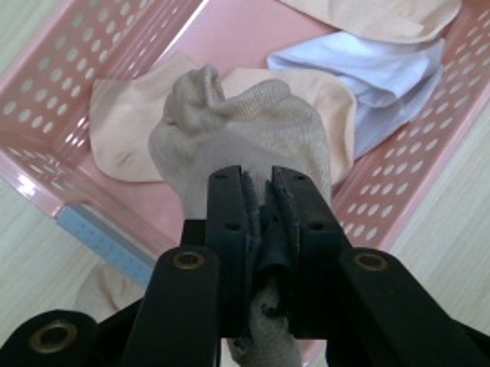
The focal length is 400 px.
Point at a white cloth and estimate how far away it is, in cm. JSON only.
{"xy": [391, 73], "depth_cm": 25.1}
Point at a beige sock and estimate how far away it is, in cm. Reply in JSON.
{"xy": [385, 0], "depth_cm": 28.3}
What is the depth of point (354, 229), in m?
0.235
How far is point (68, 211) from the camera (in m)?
0.196
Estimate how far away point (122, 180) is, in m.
0.275
